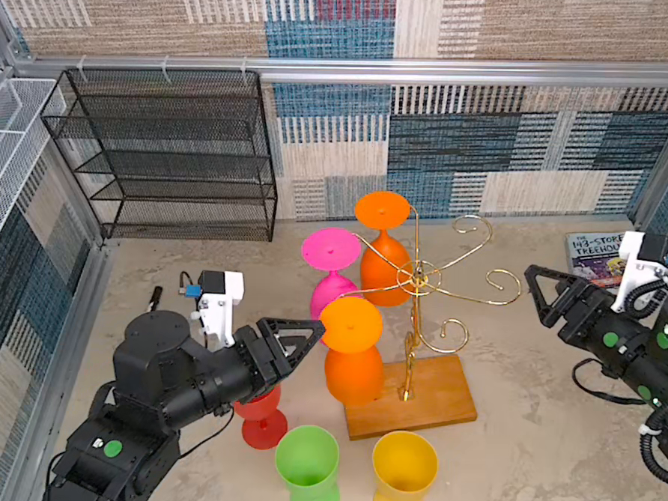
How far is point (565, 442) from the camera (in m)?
0.922
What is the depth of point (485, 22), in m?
0.935
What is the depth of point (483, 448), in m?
0.917
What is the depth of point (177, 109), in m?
1.045
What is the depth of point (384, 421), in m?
0.939
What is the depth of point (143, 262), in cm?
117.0
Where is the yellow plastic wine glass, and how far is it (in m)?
(405, 463), 0.792 m
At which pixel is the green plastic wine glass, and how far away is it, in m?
(308, 457), 0.793 m
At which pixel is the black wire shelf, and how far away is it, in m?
(159, 155), 1.125 m
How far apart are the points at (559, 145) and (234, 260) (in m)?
0.701
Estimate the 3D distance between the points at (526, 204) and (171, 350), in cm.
95.8
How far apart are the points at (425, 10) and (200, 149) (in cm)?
49.9
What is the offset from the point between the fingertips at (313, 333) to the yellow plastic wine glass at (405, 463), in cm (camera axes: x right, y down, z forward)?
12.1, 19.3, 12.3
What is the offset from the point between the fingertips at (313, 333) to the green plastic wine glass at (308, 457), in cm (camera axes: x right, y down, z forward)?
-1.5, 18.5, 12.4
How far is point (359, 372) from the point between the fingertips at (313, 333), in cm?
10.7
